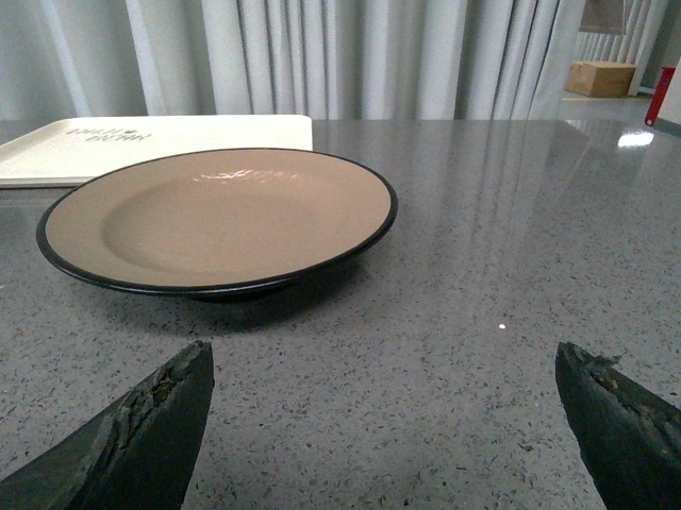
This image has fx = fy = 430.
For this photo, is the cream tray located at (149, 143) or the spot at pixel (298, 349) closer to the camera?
the spot at pixel (298, 349)

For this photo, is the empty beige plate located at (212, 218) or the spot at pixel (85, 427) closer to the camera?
the spot at pixel (85, 427)

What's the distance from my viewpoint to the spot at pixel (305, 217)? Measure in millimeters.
approx. 325 mm

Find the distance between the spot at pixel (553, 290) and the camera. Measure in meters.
approx. 0.275 m

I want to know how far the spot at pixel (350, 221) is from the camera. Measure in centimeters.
approx. 28.2 cm

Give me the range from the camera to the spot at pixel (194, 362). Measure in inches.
approx. 3.5 in

